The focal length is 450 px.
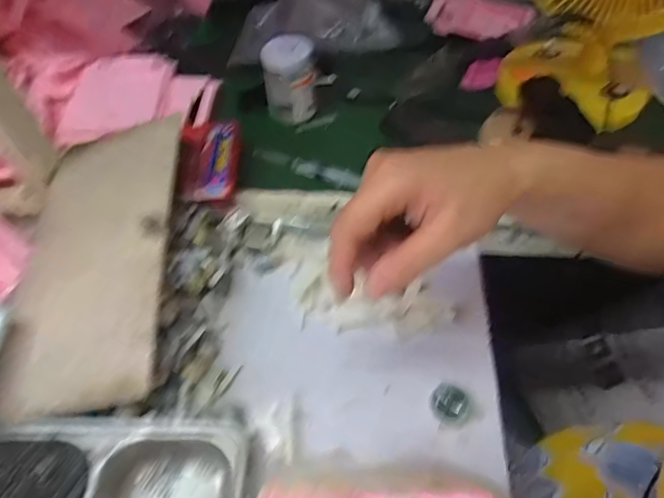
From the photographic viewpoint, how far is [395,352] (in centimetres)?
41.2

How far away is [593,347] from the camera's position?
0.833 m

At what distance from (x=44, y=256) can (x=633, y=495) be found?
1.812 feet

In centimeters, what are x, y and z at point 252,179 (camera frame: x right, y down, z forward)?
(-10.0, -8.7, 56.2)

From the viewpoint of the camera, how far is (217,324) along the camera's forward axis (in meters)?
0.436

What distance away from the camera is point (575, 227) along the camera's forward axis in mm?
310

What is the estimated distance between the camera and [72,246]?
39.9cm

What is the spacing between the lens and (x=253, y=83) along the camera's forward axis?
2.258 ft

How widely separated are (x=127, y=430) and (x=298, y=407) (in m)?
0.135

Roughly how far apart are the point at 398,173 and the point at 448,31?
617 mm

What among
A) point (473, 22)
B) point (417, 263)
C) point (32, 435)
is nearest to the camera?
point (417, 263)

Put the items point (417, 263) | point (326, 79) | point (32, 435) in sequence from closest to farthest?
1. point (417, 263)
2. point (32, 435)
3. point (326, 79)

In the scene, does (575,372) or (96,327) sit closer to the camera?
(96,327)

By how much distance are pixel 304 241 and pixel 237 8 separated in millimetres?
531

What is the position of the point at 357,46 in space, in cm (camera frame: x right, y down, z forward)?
(3.9, -31.7, 69.9)

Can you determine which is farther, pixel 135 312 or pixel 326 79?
pixel 326 79

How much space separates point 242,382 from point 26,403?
6.59 inches

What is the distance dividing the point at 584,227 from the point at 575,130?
12.57 inches

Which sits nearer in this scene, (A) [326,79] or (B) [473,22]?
(A) [326,79]

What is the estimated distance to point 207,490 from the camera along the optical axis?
35.1 cm

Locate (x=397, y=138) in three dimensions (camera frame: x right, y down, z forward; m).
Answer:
(0.086, -0.145, 0.589)

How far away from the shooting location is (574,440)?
1.524 ft

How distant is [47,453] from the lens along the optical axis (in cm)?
33.6
